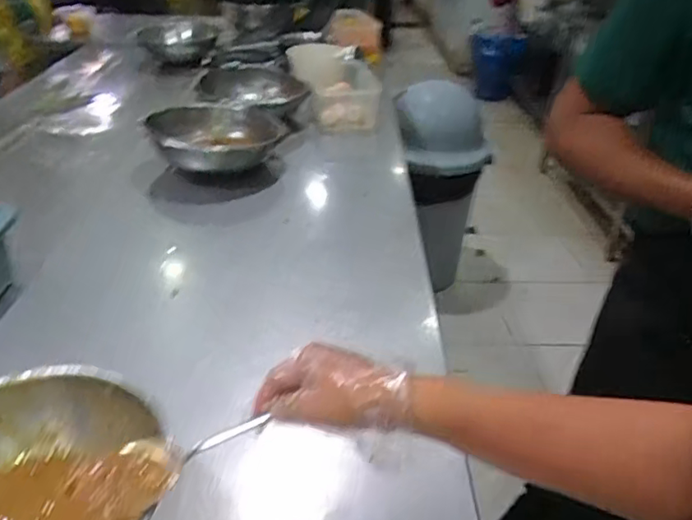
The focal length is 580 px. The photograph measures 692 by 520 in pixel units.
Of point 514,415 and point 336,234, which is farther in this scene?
point 336,234

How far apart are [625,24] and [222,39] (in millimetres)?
1582

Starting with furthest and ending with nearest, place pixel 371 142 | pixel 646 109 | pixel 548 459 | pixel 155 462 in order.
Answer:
pixel 371 142 → pixel 646 109 → pixel 155 462 → pixel 548 459

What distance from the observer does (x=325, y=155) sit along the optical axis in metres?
1.358

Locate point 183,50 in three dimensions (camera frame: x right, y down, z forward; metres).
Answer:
(-0.542, -0.698, 1.941)

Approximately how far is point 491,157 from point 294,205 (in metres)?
1.364

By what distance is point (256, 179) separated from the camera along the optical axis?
1.244 m

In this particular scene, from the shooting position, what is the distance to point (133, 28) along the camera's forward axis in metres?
2.245

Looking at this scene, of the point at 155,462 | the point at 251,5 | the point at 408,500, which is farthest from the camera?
the point at 251,5

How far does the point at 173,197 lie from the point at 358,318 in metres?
0.536

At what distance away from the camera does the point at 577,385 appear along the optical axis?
86.5cm

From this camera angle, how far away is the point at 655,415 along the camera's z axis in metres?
0.384

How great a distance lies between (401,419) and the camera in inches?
16.13

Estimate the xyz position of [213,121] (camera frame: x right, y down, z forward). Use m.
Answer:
(-0.295, -0.308, 1.291)

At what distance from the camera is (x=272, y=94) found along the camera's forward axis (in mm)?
1526

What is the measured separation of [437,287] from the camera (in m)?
2.581

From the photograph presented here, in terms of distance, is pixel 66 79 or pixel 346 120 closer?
pixel 346 120

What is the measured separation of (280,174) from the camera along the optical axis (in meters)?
1.322

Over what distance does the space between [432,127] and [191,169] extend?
1.396m

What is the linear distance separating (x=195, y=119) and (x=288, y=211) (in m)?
0.352

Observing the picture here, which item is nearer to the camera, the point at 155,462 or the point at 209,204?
the point at 155,462

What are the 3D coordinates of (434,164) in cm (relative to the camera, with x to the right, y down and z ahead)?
(30.2, -32.7, 198.9)

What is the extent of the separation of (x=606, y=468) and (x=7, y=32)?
8.146 feet
